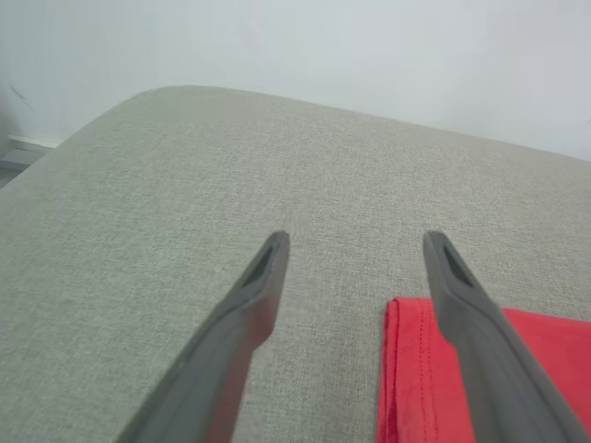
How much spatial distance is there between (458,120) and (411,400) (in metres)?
0.496

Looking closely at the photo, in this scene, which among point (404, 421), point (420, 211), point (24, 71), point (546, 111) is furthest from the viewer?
point (24, 71)

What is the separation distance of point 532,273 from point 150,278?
0.242 metres

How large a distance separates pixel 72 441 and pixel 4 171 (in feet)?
2.656

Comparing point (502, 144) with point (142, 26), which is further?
point (142, 26)

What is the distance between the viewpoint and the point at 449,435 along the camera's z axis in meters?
0.133

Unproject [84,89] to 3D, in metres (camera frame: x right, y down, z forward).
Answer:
(-0.375, -0.237, 0.650)

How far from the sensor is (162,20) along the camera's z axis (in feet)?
1.750

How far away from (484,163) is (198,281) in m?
0.280

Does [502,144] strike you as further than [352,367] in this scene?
Yes

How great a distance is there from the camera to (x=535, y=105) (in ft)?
1.553

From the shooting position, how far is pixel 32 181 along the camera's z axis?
286mm

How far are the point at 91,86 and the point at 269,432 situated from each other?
0.683 meters

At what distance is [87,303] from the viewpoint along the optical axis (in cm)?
20.0

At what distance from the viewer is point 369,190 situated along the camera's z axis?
267 mm

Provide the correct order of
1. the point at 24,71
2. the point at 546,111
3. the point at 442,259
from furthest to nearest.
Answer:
the point at 24,71 → the point at 546,111 → the point at 442,259

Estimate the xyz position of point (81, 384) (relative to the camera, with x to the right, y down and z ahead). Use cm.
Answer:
(-9.6, 7.4, 17.0)

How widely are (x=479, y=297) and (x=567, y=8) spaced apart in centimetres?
54.1

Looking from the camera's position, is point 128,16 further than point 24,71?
No

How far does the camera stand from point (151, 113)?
361 millimetres

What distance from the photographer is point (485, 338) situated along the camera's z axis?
0.065 meters

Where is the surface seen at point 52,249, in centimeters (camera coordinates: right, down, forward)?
(-14.7, 1.7, 22.8)

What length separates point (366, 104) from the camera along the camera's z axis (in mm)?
539
